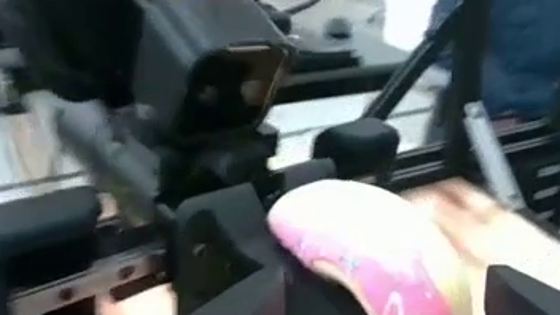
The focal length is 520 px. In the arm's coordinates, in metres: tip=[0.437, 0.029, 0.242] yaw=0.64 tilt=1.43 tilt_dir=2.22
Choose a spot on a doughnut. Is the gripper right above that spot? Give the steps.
Doughnut: pixel (357, 234)
Where the gripper would land: below the picture
Gap right in the picture ≈ -0.006 m
Gap up in the picture ≈ 0.041 m
Picture right, in the arm's axes = (cos(yaw), sin(yaw)) = (cos(0.64), sin(0.64)) = (0.802, 0.597)
Picture up, in the arm's axes = (-sin(yaw), cos(yaw)) = (-0.597, 0.802)
Move = gap right × picture right + gap up × picture up = -0.006 × (0.802, 0.597) + 0.041 × (-0.597, 0.802) = (-0.029, 0.029) m
New position = tip + move = (0.437, 0.029) + (-0.029, 0.029) = (0.408, 0.058) m
Length of the move = √((-0.029)² + 0.029²) = 0.041 m
Lined up (within 0.02 m)? 0.041 ≥ 0.02, so no
